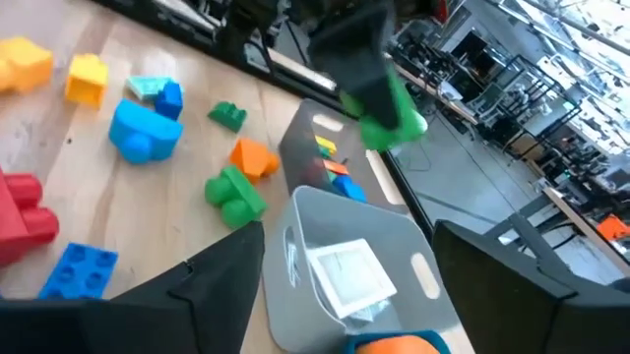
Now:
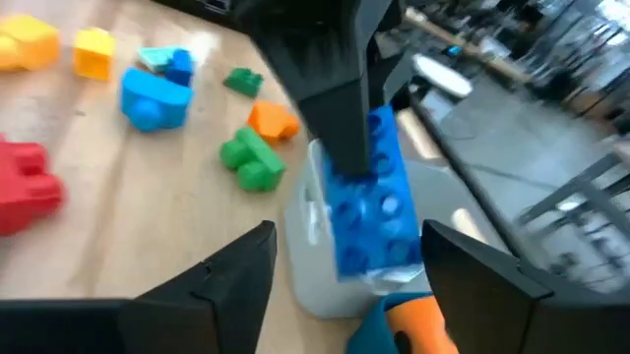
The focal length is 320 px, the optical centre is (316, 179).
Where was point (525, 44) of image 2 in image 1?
[475, 89]
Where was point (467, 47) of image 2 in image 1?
[426, 88]
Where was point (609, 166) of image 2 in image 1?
[542, 206]
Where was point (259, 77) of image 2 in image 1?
[243, 112]
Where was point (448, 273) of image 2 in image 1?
on the gripper
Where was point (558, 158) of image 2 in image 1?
[499, 195]
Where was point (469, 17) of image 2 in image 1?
[428, 60]
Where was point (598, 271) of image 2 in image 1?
hidden
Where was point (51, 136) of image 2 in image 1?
[40, 163]
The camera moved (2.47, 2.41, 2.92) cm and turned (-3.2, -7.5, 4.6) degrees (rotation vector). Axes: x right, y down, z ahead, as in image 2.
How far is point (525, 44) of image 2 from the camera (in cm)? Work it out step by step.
Same point in image 1: (475, 89)
Lens distortion: small
Without the rotation = (475, 89) rotated by (3.2, 7.5, -4.6) degrees = (525, 46)
Parallax in y = 46 − 44 = 2 px, too small to triangulate
Estimated depth ≈ 425.5 cm
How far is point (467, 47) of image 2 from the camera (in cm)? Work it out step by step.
Same point in image 1: (426, 88)
Lens distortion: small
Without the rotation = (426, 88) rotated by (3.2, 7.5, -4.6) degrees = (469, 52)
Parallax in y = 52 − 47 = 5 px, too small to triangulate
Estimated depth ≈ 236.4 cm
